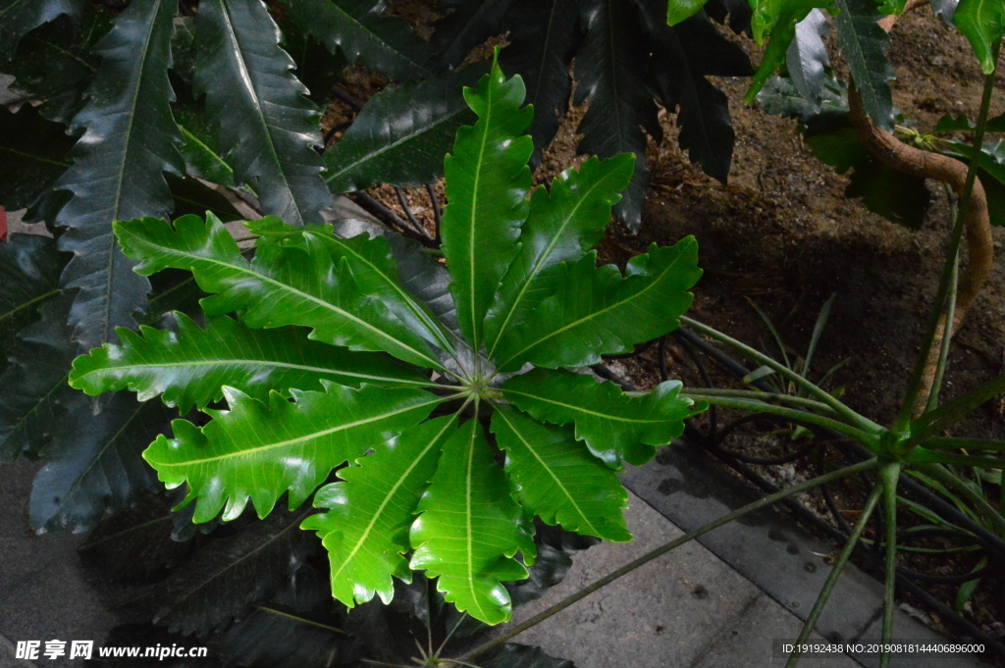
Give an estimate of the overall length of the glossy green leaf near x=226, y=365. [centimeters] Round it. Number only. 25
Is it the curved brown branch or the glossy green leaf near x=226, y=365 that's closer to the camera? glossy green leaf
